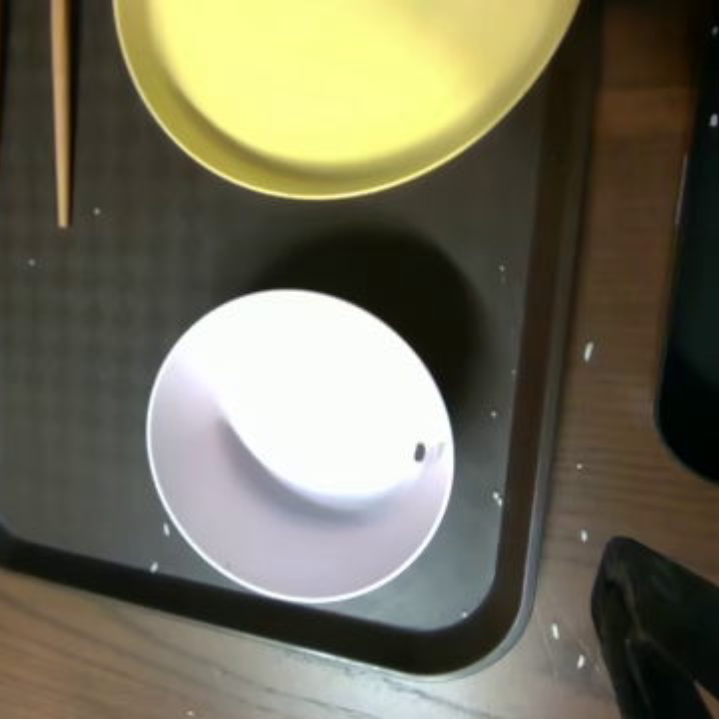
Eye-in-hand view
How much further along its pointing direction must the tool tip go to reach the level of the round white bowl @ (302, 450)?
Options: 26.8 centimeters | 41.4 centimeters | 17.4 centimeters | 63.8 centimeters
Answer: 17.4 centimeters
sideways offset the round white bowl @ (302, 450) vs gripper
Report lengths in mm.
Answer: 15 millimeters to the right
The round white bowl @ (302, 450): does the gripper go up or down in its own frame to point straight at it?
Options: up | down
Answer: down
